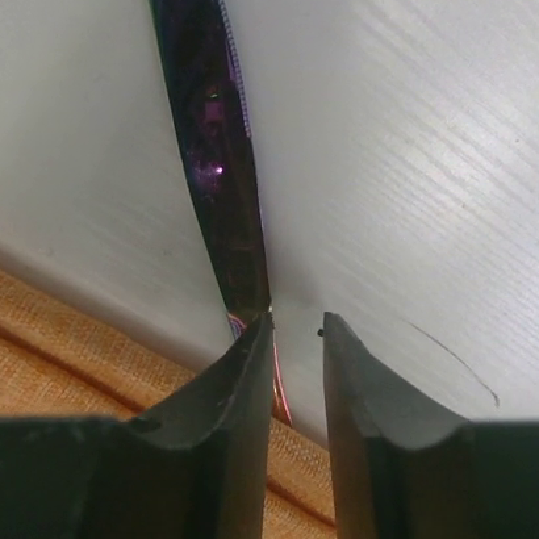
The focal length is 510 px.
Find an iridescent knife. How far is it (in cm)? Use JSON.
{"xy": [199, 55], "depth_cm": 12.8}
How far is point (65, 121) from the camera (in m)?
0.14
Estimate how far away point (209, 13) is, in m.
0.12
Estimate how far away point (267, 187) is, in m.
0.15
